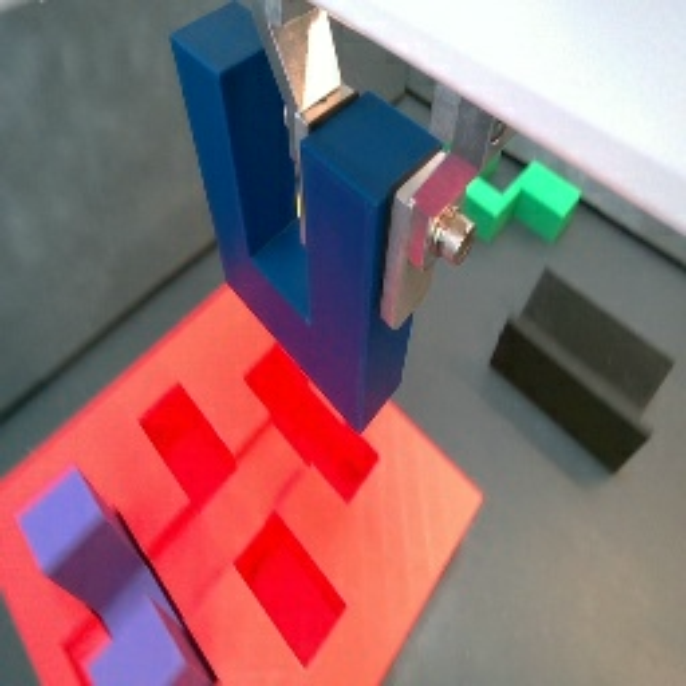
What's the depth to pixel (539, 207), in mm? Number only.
459
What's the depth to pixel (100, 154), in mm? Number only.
379
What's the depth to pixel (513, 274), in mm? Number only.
442
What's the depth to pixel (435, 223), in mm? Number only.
115
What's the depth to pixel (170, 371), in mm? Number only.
309
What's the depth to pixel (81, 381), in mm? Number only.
367
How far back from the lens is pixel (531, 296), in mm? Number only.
403
